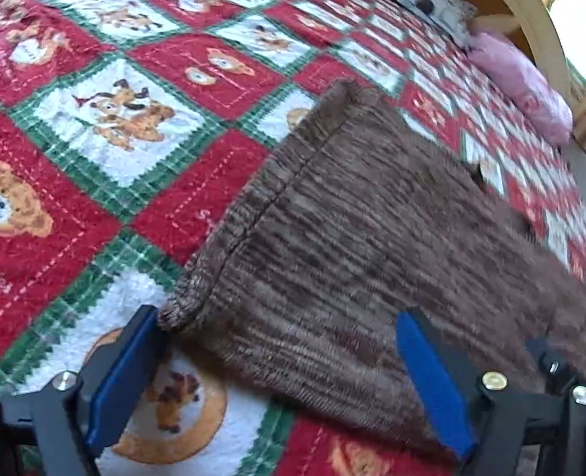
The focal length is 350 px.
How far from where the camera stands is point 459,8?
3.621 feet

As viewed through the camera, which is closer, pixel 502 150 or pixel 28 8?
pixel 28 8

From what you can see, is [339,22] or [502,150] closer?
[339,22]

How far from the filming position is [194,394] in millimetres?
104

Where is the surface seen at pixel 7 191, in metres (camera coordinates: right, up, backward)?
(-0.114, 0.017, -0.102)

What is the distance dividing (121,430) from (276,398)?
0.210 feet

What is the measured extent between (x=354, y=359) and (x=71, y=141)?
0.159 metres

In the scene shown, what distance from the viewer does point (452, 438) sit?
0.214 ft

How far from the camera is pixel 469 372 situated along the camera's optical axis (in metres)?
0.077

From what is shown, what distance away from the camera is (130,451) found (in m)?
0.082

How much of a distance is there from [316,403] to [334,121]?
169mm

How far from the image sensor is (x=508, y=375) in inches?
6.90

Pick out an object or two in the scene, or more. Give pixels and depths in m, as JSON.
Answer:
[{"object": "brown knit garment", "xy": [345, 241], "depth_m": 0.161}]

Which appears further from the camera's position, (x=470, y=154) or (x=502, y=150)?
(x=502, y=150)

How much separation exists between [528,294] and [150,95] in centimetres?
30.7

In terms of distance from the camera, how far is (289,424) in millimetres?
114

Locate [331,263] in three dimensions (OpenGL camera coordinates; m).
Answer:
(0.017, -0.012, -0.153)

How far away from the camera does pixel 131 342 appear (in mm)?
82
